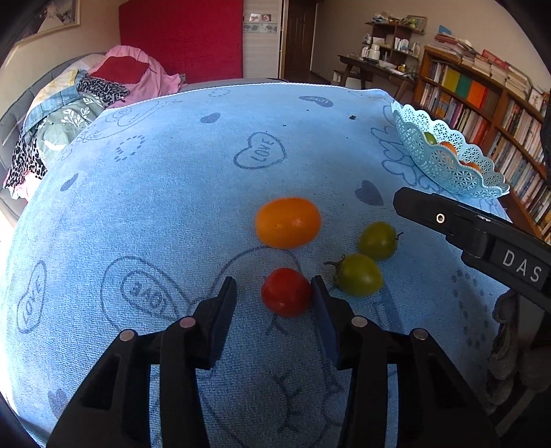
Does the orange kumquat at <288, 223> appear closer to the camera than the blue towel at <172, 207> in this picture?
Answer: Yes
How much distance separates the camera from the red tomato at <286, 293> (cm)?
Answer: Approximately 10.7 cm
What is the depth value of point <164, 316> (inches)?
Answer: Approximately 4.5 in
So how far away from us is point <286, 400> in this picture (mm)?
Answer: Approximately 89 mm
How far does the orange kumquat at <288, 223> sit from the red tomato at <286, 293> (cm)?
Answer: Approximately 4.4 cm
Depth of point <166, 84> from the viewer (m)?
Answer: Approximately 1.387 m
